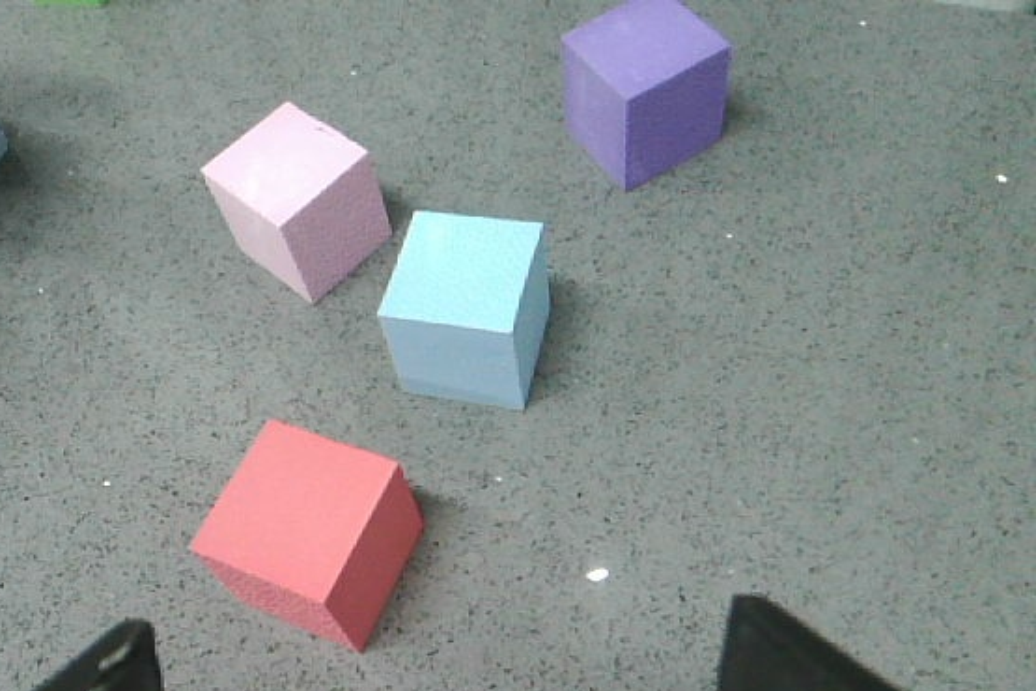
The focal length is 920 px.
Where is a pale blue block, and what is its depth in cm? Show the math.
Pixel: (467, 305)
Opposite edges: (450, 398), (478, 217)
Size in the image = √((478 - 450)² + (398 - 217)²) = 183 px
Physical size ≈ 8.3 cm
Depth = focal length · physical size / size in the image = 920 · 8.3 / 183 = 41.7 cm
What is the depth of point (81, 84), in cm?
60.4
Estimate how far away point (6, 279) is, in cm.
52.4
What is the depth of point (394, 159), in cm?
52.3
